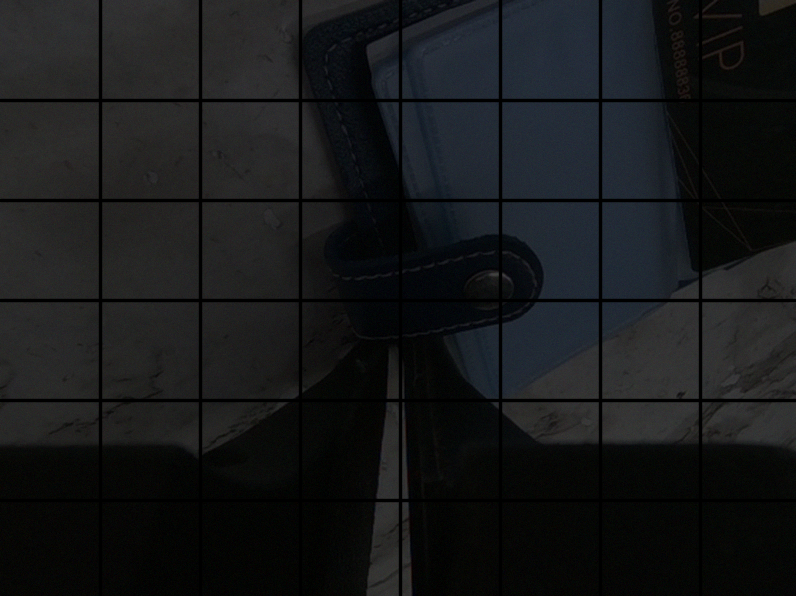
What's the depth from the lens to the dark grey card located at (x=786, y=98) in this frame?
approximately 141 mm
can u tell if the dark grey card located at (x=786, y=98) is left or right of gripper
right
